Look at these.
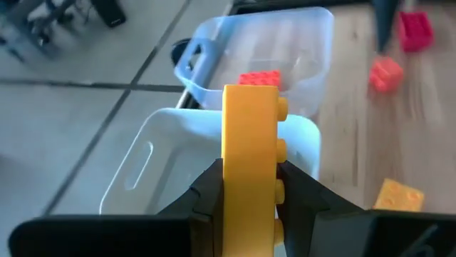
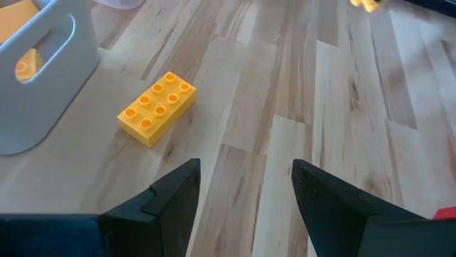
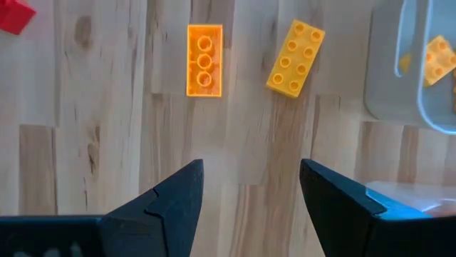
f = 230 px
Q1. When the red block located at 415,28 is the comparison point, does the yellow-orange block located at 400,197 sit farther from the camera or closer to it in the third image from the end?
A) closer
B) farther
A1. A

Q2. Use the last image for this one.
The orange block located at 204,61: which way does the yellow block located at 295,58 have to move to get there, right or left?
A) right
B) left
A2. B

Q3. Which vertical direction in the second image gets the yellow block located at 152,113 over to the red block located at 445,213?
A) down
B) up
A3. A

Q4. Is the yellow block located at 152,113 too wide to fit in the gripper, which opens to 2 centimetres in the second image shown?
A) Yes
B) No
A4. A

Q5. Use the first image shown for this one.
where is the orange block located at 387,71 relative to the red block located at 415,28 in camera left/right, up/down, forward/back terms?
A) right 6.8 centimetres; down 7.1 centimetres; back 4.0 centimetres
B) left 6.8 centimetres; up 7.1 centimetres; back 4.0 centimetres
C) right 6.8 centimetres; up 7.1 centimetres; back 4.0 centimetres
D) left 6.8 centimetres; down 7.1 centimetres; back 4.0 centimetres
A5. D

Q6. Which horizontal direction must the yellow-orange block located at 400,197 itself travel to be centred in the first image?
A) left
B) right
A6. A

